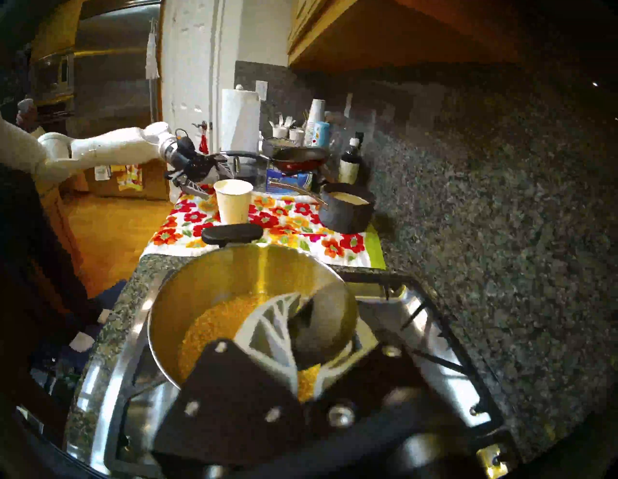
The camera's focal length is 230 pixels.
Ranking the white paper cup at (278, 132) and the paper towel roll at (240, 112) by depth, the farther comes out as the white paper cup.
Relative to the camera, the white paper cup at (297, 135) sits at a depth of 133 centimetres.
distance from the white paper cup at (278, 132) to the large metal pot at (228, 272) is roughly 121 centimetres
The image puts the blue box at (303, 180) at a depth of 73 centimetres.
